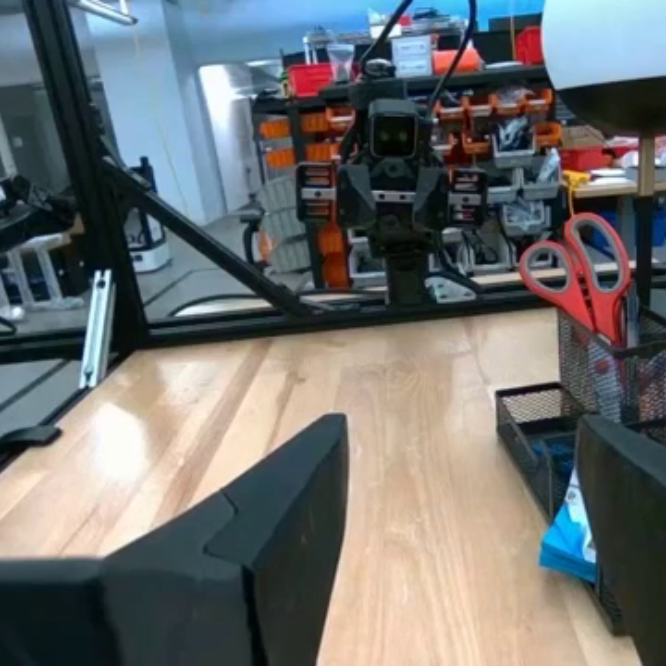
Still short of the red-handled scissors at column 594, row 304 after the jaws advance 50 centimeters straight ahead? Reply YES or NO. NO
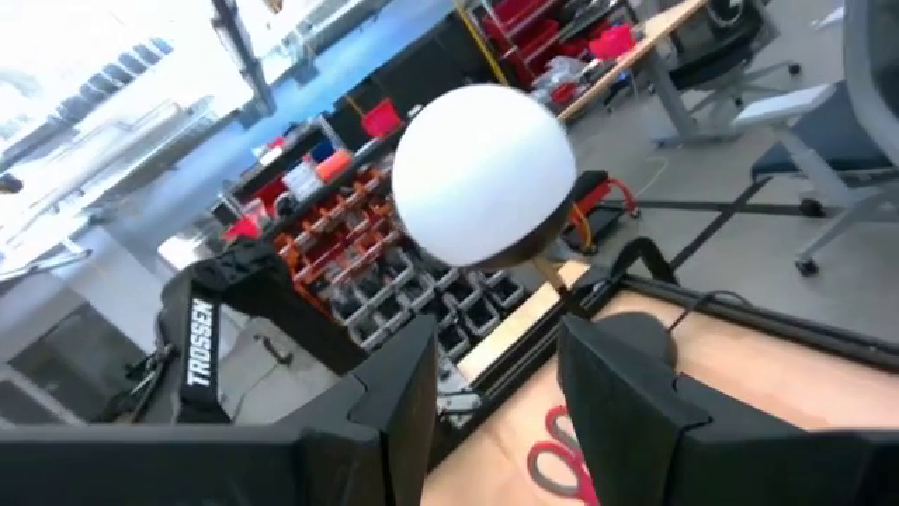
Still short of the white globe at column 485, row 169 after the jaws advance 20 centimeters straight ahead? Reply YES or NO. YES
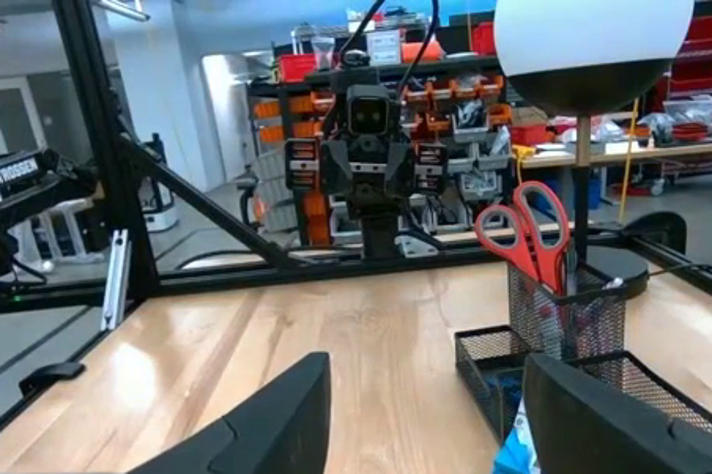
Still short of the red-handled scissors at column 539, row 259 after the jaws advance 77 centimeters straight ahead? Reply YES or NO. NO
